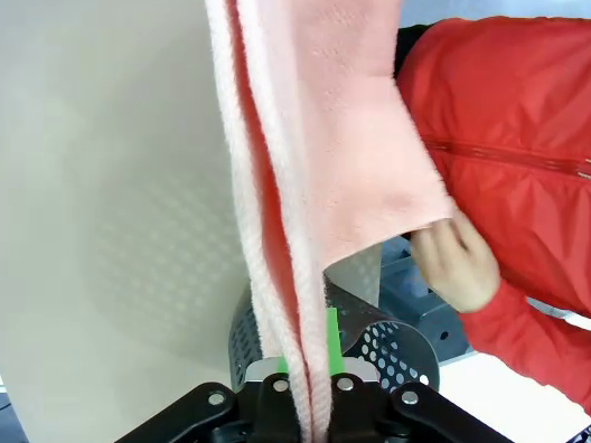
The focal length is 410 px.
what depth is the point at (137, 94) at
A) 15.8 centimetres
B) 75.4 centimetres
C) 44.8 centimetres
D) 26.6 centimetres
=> C
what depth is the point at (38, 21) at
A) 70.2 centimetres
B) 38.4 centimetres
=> B
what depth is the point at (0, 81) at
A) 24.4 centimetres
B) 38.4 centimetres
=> B
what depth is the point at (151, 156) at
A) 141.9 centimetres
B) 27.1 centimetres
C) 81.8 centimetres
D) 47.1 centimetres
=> D
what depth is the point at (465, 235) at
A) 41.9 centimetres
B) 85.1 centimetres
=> A
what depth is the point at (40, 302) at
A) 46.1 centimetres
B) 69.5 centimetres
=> A
